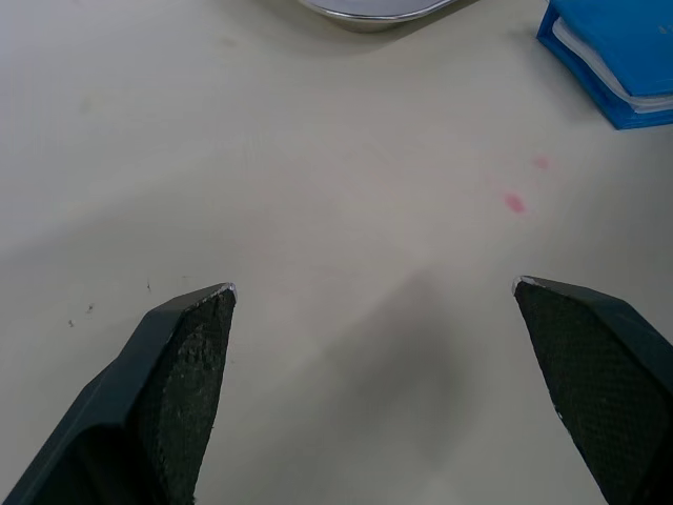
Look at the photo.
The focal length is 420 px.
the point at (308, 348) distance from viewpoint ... 13.2 centimetres
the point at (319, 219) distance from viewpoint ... 16.0 centimetres
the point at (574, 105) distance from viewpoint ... 20.9 centimetres
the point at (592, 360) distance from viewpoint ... 7.3 centimetres
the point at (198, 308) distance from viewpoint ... 7.8 centimetres
